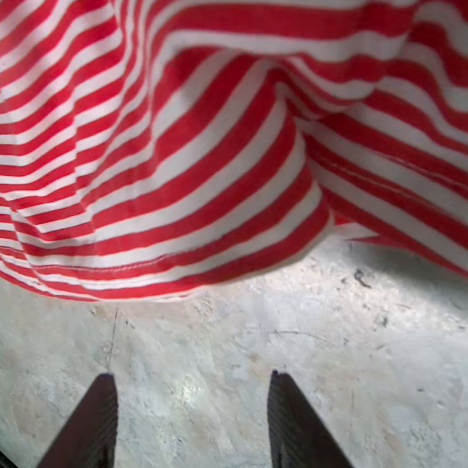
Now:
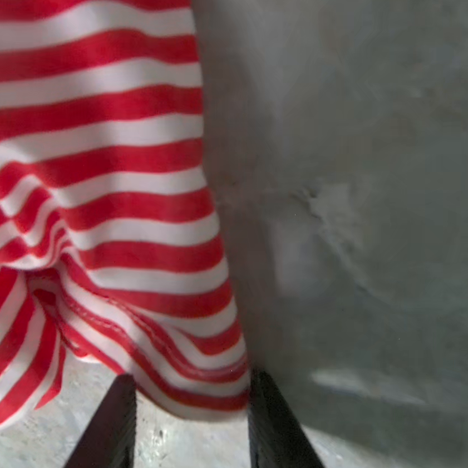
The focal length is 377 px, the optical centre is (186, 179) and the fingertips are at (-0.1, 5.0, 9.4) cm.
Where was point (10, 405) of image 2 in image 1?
[291, 244]
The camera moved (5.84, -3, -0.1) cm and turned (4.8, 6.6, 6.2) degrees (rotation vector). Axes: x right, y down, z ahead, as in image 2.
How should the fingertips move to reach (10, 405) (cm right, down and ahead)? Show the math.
Same point in image 1: (291, 244)
Lens distortion: small
Corrected for the turn = (291, 244) rotated by (-4.8, -6.6, -6.2) degrees = (255, 266)
Shift in x = 255 - 10 = 245 px
Pixels from centre = 255 - 186 = 69 px
Depth = (focal length * move right - pixels from centre * move ahead) / shift = (377 * 5.84 - 69 * (-0.1)) / 245 = (2201.68 - (-6.9)) / 245 = 2208.58 / 245 = 9.0 cm
Right of the camera: about -4.3 cm
Down from the camera: about 5.1 cm
From the fingertips = (right, down, depth) - fingertips = (-4.3, 5.1, 9.0) - (-0.1, 5.0, 9.4) = (-4.2, 0.1, -0.4) cm
If I closed now, would that point be between the fingertips? maybe
